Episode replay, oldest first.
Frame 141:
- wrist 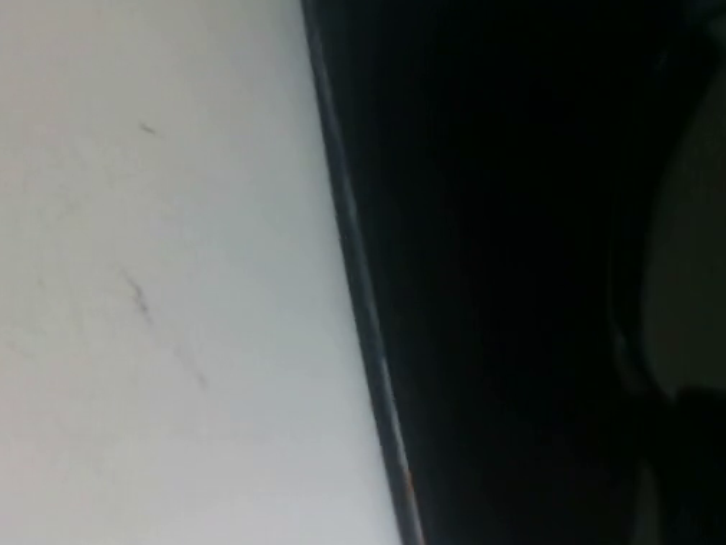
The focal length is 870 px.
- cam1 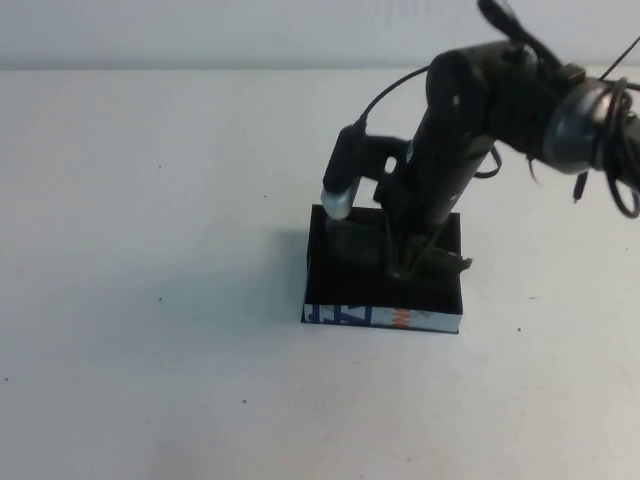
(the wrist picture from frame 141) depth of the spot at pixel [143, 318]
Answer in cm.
~18.5 cm
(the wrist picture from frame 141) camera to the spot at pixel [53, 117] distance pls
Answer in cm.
~17.9 cm
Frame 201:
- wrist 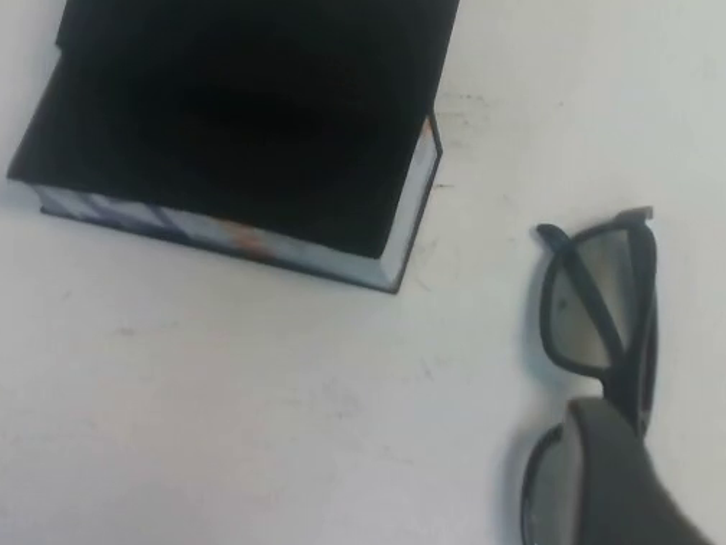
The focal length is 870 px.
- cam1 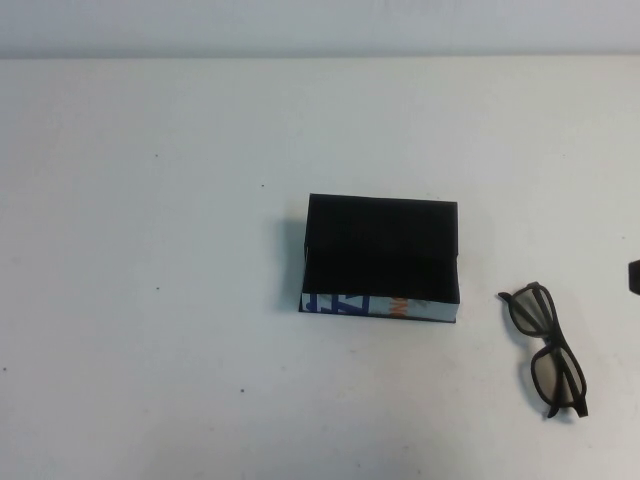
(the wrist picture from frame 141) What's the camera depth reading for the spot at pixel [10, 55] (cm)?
~17.7 cm
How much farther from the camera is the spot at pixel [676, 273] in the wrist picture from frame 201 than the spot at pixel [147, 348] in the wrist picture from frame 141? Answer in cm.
14.8 cm
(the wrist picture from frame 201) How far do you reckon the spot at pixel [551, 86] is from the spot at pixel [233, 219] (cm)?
~14.7 cm
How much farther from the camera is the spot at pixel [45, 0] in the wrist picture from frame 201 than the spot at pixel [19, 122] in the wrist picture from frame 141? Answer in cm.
28.1 cm
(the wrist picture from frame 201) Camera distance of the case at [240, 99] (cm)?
~34.9 cm
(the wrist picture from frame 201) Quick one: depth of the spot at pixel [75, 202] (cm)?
~37.6 cm
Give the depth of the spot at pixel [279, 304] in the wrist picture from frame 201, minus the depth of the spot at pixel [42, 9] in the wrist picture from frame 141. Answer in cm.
19.1 cm
